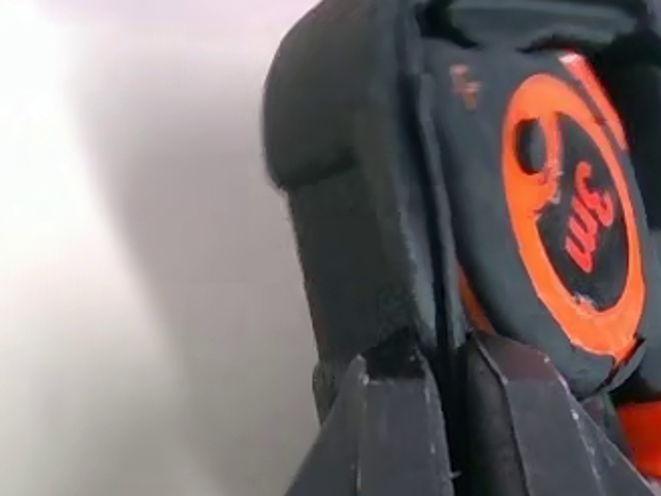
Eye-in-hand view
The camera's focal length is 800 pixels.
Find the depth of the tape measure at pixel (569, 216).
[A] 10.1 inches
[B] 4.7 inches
B
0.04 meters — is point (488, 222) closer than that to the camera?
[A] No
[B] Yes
A
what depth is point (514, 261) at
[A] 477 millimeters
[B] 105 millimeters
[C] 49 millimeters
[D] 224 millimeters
B
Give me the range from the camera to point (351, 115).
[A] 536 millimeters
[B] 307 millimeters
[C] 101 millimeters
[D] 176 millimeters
C
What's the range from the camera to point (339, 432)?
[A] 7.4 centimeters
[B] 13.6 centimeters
A
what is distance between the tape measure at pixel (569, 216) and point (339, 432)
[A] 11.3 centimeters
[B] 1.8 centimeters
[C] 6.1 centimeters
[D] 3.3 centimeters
C
